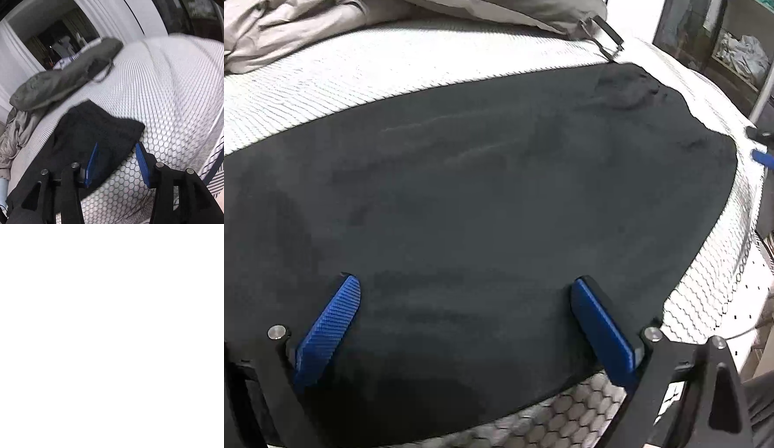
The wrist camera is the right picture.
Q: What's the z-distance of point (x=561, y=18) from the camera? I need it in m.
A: 0.484 m
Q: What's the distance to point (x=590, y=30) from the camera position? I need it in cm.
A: 52.7 cm
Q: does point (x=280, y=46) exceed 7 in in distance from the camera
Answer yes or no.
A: Yes
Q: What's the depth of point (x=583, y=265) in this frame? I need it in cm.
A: 15.0 cm
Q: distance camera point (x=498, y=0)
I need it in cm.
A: 42.3 cm
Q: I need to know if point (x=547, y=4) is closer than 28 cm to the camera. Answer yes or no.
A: No
